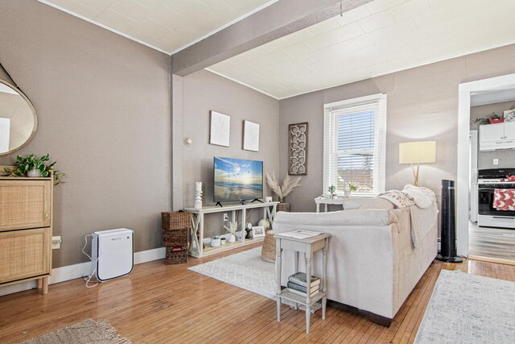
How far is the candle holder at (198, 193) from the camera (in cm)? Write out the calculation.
Edges: (199, 181), (198, 208)
Physical span ≈ 39.7 cm
Span in pixels = √((199 - 198)² + (208 - 181)²) = 27 px
Focal length ≈ 270 px
Distance from the camera = focal length · physical span / span in pixels = 270 · 39.7 / 27 = 397.0 cm
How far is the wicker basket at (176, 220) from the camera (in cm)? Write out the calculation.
Edges: (161, 221), (191, 220)
Physical span ≈ 37.8 cm
Span in pixels = √((191 - 161)² + (221 - 220)²) = 30 px
Distance from the camera = focal length · physical span / span in pixels = 270 · 37.8 / 30 = 340.2 cm
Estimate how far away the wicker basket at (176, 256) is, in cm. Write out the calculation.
Edges: (165, 256), (188, 256)
Physical span ≈ 29.4 cm
Span in pixels = 188 - 165 = 23 px
Distance from the camera = focal length · physical span / span in pixels = 270 · 29.4 / 23 = 345.1 cm
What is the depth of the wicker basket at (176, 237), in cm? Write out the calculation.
Edges: (162, 238), (190, 237)
Physical span ≈ 35.3 cm
Span in pixels = √((190 - 162)² + (238 - 237)²) = 28 px
Distance from the camera = focal length · physical span / span in pixels = 270 · 35.3 / 28 = 340.4 cm
